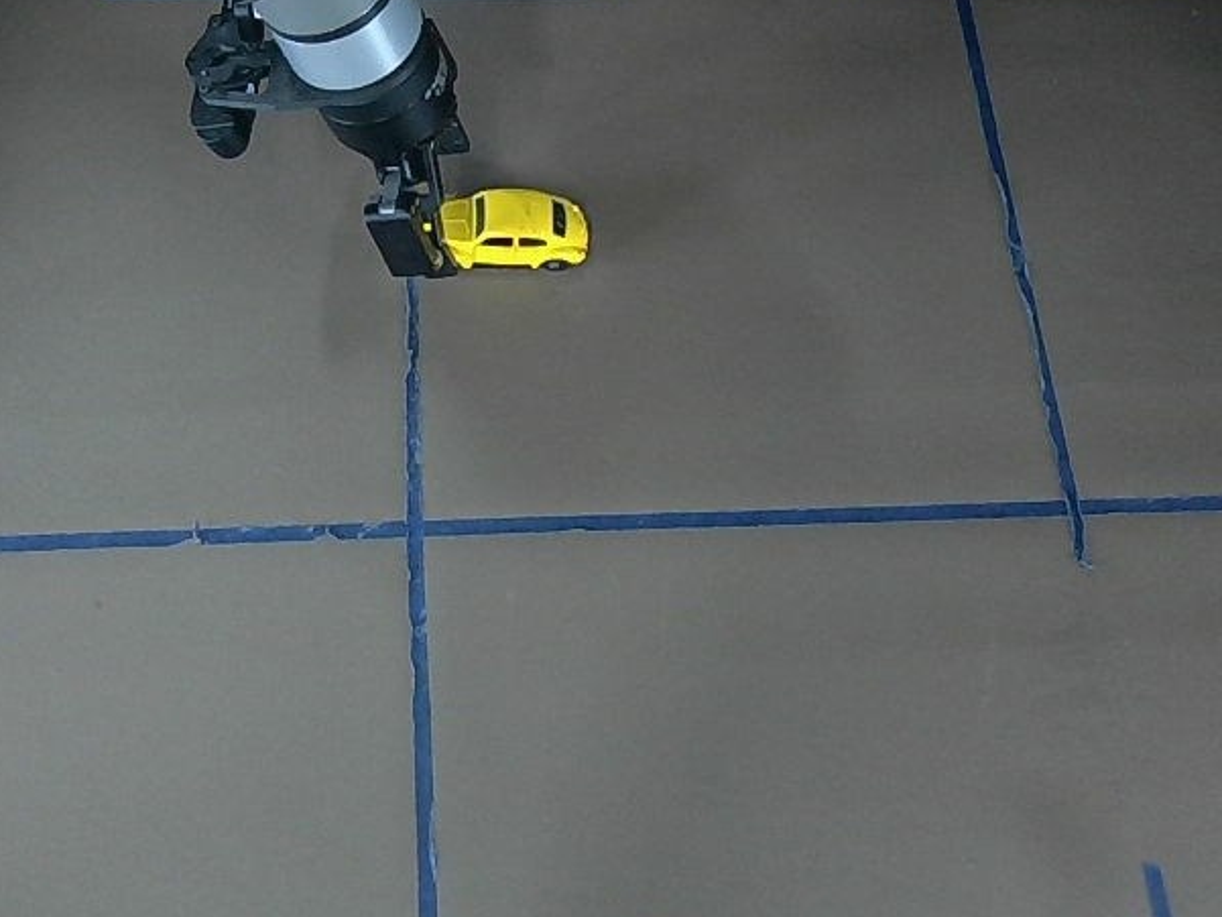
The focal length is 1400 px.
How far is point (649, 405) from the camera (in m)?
0.871
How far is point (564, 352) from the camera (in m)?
0.883
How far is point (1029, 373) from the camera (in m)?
0.890
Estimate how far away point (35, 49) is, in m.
0.963
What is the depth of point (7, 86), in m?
0.951
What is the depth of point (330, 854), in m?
0.756
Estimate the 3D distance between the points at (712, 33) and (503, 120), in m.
0.165
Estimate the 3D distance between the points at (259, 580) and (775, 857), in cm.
32.8
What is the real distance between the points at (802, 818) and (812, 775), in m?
0.024
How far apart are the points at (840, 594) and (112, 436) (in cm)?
44.5
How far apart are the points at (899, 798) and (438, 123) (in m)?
0.455
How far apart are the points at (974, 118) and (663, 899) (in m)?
0.560
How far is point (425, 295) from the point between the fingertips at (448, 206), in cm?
5.8
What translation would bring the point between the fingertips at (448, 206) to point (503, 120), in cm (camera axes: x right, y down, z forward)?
3.4, -6.5, 6.2
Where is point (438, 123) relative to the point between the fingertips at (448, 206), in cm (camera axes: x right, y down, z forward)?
0.0, -3.3, -11.5
